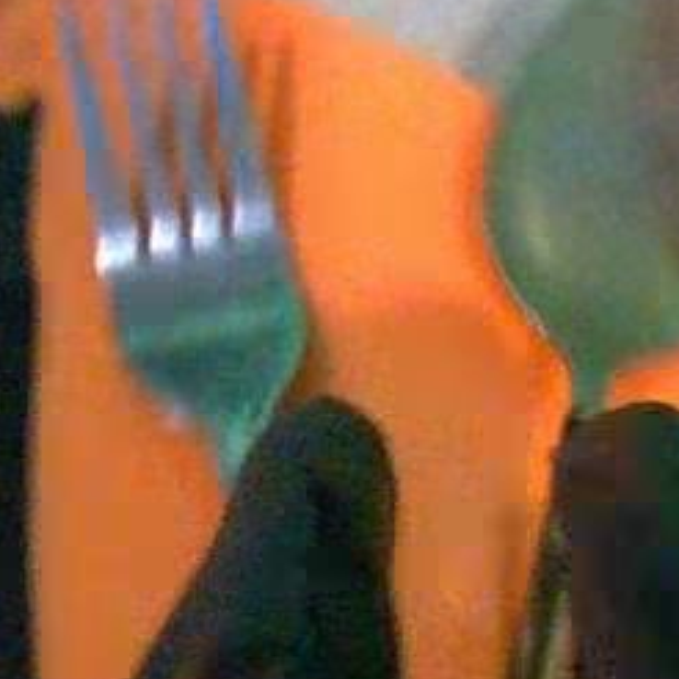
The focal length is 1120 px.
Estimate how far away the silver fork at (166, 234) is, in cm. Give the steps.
True span ~ 2.4 cm
Opposite edges: (95, 250), (278, 210)
Span in pixels = sqrt((278 - 95)**2 + (250 - 210)**2) = 187 px
Depth = focal length * true span / span in pixels = 1120 * 2.4 / 187 = 14.4 cm
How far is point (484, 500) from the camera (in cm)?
13.3
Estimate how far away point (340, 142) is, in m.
0.156
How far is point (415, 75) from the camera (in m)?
0.163
